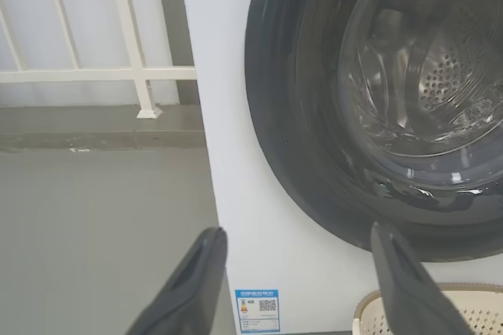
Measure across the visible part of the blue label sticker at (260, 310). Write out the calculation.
Physical span ≈ 6.1 cm
Endpoints: (237, 312), (278, 310)
Apparent span = √((278 - 237)² + (312 - 310)²) = 41 px
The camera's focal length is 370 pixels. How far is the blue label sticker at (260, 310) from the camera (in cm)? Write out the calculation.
Depth = focal length · physical span / apparent span = 370 · 6.1 / 41 = 55.0 cm
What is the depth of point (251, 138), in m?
0.41
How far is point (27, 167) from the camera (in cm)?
101.8
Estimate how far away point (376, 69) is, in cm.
42.1
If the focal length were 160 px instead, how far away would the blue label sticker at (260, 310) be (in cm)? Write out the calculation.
Depth = focal length · physical span / apparent span = 160 · 6.1 / 41 = 23.8 cm
